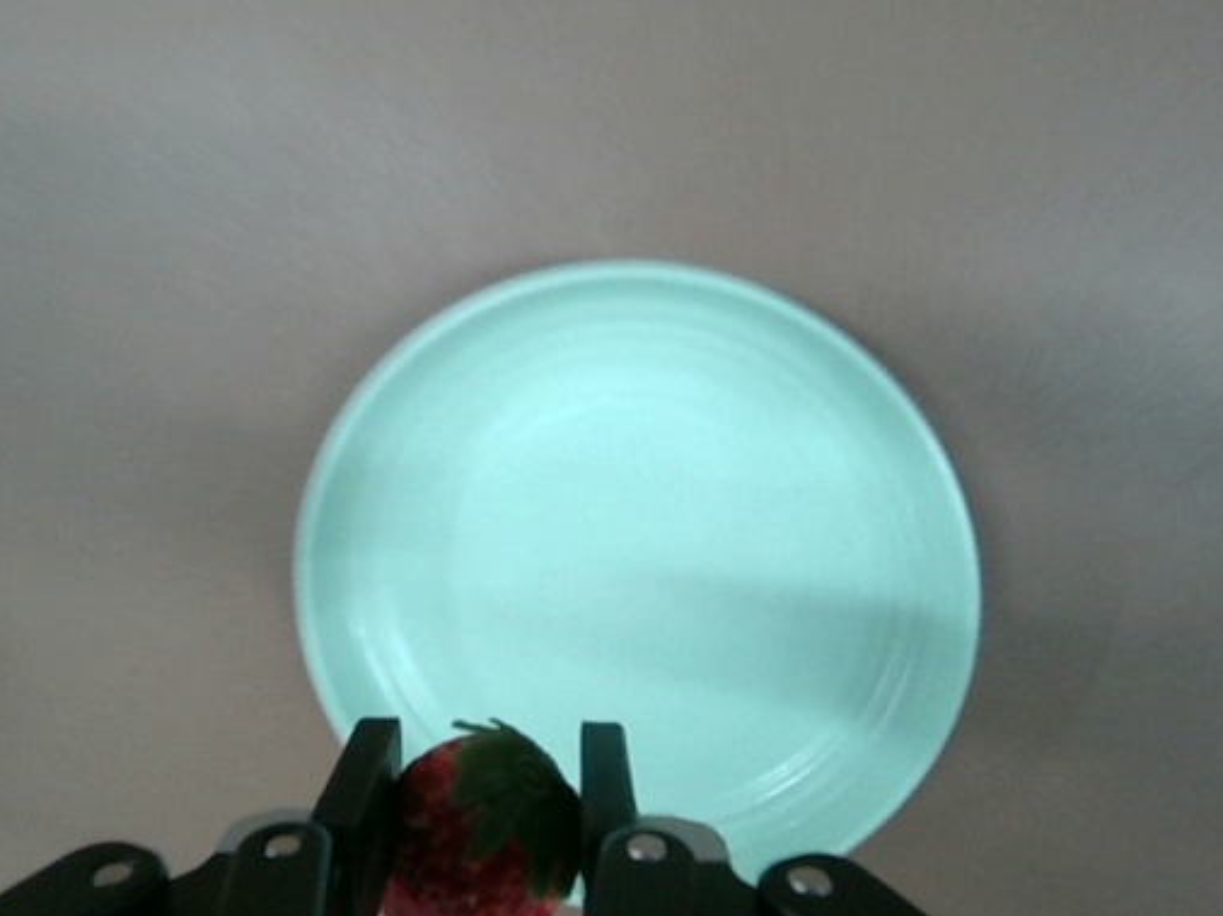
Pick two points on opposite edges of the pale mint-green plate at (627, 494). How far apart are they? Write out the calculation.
True size ≈ 19.6 cm
Opposite edges: (330, 433), (971, 658)
Apparent size = √((971 − 330)² + (658 − 433)²) = 679 px
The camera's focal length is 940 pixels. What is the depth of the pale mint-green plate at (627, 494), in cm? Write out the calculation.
Depth = focal length × true size ÷ apparent size = 940 × 19.6 ÷ 679 = 27.1 cm
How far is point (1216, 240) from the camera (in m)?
0.255
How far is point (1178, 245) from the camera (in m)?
0.257
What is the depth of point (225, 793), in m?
0.337
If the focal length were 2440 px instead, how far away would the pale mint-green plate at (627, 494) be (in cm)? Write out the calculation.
Depth = focal length × true size ÷ apparent size = 2440 × 19.6 ÷ 679 = 70.4 cm
